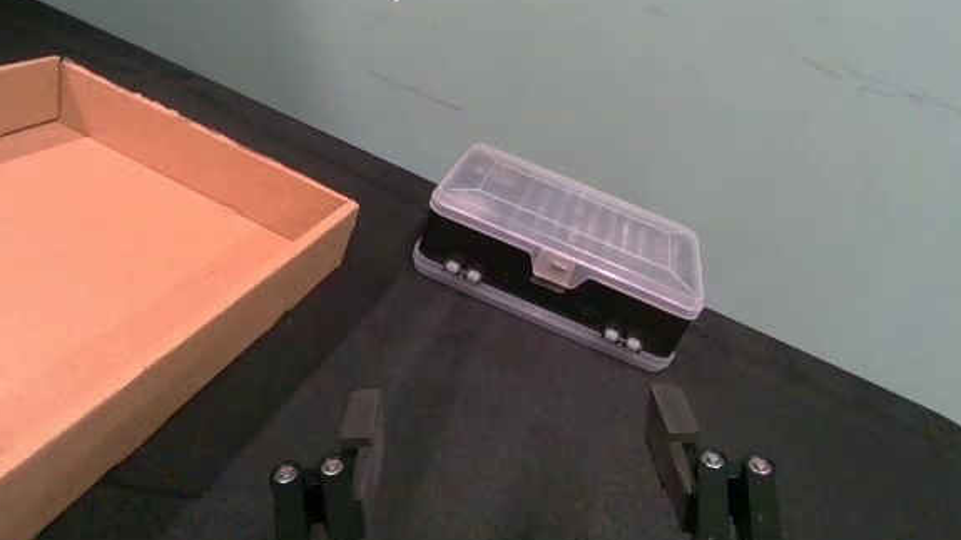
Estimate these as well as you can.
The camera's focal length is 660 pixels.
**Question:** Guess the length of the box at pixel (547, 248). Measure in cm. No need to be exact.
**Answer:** 15

